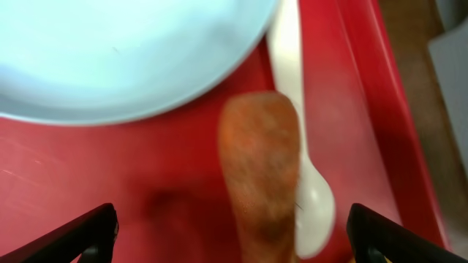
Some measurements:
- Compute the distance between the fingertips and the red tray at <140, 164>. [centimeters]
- Approx. 5.5 centimetres
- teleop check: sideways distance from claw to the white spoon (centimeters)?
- Right: 4.6 centimetres
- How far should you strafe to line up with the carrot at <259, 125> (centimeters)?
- Right: 1.1 centimetres
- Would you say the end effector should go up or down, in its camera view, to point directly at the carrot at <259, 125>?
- Up
